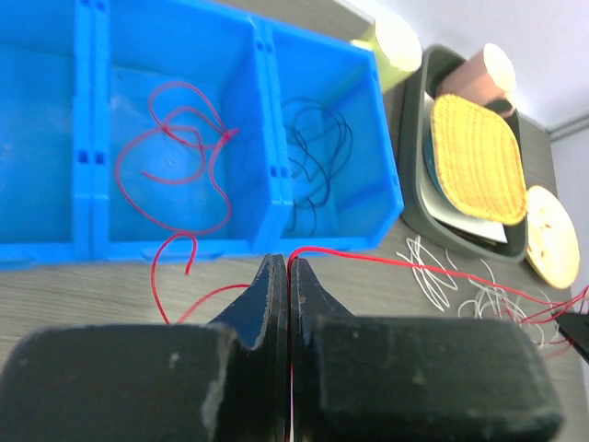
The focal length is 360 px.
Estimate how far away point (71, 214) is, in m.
0.34
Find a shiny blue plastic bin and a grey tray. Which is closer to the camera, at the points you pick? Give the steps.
Shiny blue plastic bin: at (342, 191), depth ≈ 47.5 cm
Grey tray: at (440, 60), depth ≈ 62.6 cm
Depths: 47.5 < 62.6
Answer: shiny blue plastic bin
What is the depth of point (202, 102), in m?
0.43
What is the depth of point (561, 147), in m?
0.87
